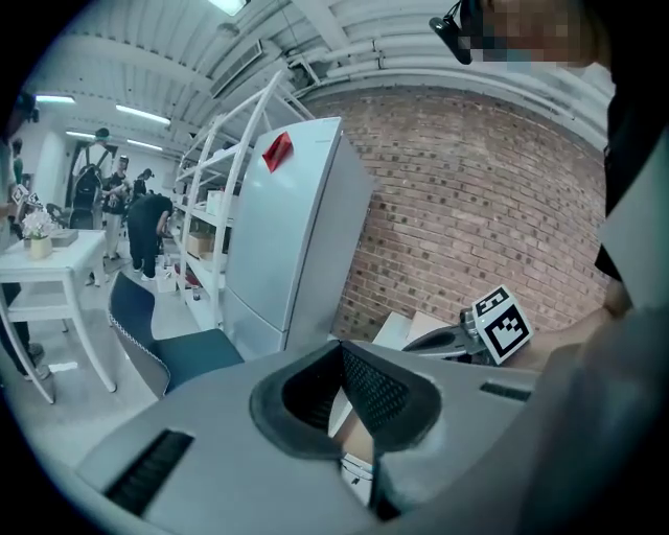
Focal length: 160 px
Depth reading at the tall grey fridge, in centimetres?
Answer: 52.6 cm
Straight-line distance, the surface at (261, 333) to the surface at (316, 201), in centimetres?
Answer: 59.6 cm
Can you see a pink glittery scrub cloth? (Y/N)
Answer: N
